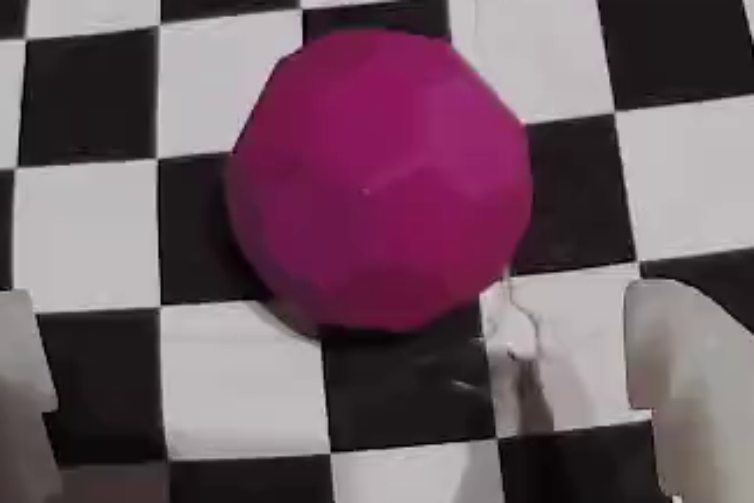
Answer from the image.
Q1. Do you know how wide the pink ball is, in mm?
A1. 34

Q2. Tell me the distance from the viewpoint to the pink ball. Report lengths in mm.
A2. 127

